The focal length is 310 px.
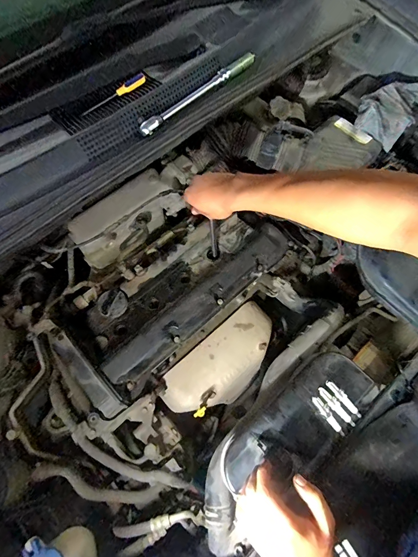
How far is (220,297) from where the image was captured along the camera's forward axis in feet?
2.318

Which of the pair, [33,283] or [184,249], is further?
[33,283]

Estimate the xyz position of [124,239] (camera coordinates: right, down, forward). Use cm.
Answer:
(-20.3, -9.4, 75.3)

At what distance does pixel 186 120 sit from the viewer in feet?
2.010

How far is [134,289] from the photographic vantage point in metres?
0.701

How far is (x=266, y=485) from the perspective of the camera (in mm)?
405

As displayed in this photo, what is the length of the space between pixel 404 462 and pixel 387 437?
44 mm

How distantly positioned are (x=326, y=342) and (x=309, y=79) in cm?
72.8

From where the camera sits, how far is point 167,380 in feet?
2.304

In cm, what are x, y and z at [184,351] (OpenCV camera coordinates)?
(-5.6, 17.0, 72.6)

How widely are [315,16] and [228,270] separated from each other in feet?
2.273

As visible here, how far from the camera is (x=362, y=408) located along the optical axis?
511 mm

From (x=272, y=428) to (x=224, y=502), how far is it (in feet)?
0.522

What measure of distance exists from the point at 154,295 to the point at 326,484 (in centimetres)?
47.0

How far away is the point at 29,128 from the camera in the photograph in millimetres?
546

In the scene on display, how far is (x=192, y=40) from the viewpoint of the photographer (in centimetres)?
62.8

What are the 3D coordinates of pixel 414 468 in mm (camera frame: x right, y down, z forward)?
(322, 298, 492)

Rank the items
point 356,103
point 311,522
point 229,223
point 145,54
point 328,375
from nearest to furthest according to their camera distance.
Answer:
1. point 311,522
2. point 328,375
3. point 145,54
4. point 229,223
5. point 356,103

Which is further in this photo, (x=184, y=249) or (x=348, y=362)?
(x=184, y=249)

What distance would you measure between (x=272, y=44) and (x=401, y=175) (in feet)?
2.045

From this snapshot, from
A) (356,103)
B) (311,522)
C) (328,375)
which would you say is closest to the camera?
(311,522)

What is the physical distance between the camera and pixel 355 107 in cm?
83.8

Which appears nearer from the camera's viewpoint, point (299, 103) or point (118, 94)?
point (118, 94)
